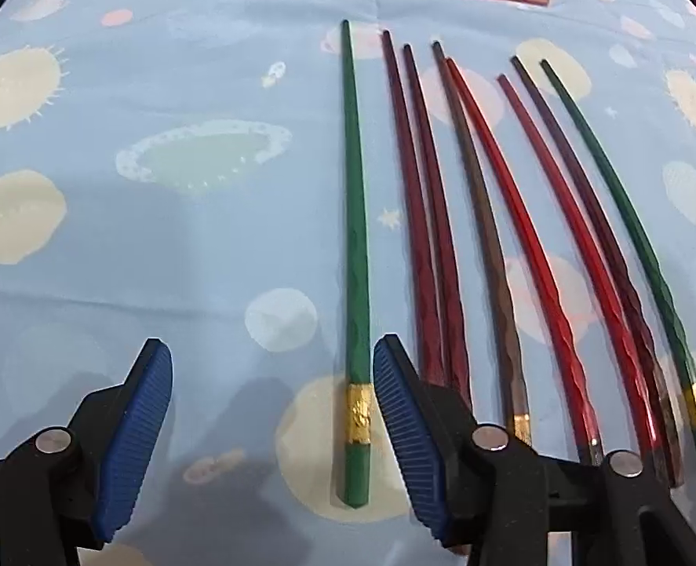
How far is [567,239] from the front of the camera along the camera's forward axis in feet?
0.66

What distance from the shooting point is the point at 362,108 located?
0.22 m

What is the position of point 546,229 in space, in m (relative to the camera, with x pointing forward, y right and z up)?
(0.201, 0.089, 0.021)

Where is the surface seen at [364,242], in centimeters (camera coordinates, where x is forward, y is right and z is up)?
(18.2, 0.6, 1.5)

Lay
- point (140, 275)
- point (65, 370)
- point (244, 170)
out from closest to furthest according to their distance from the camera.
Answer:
1. point (65, 370)
2. point (140, 275)
3. point (244, 170)

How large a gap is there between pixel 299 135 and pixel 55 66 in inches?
5.69

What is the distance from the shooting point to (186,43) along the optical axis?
224 mm

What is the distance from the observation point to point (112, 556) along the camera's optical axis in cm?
12.0

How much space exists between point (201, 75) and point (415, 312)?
0.500 ft

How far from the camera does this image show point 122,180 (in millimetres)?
181

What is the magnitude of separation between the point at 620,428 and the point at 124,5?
1.116 ft

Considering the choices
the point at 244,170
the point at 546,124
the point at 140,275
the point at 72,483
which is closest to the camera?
the point at 72,483

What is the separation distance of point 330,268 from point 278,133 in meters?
0.07

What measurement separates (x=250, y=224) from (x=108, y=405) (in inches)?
4.23

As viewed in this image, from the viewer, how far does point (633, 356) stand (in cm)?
17.8

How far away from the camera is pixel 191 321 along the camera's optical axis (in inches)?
6.32

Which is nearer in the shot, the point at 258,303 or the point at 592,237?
the point at 258,303

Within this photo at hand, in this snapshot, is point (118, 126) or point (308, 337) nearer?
point (308, 337)

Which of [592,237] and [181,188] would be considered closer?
[181,188]

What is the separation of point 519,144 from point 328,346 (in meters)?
0.14

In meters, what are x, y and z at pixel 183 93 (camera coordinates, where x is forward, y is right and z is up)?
(0.207, -0.077, 0.090)

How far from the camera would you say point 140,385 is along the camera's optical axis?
9.3cm

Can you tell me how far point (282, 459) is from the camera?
5.72 inches
